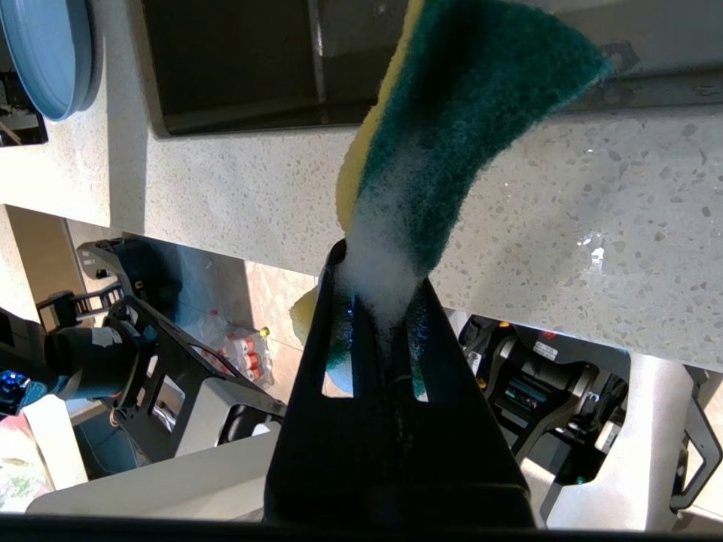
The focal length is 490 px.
[request] Compared with the surface at (203, 44), is the sponge at pixel (444, 128) closer to the camera?
[reply] Yes
[request] Compared with the surface at (715, 96), is the surface at (73, 138) closer to the camera?
[reply] No
[request] Compared with the surface at (547, 446), is the surface at (296, 159) closer to the camera?
[reply] Yes
[request] Compared with the surface at (690, 130), is the surface at (510, 33) closer to the camera?
[reply] Yes
